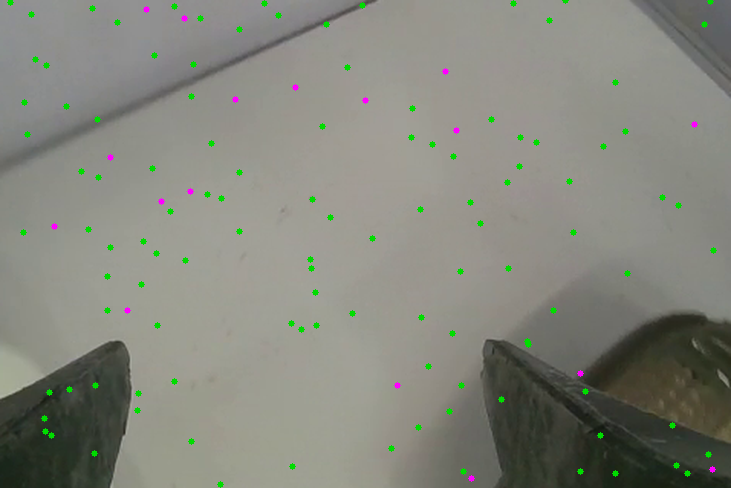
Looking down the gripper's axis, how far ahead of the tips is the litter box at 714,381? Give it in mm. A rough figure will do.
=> Around 100mm
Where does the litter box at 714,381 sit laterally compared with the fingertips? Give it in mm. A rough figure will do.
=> 246mm to the right
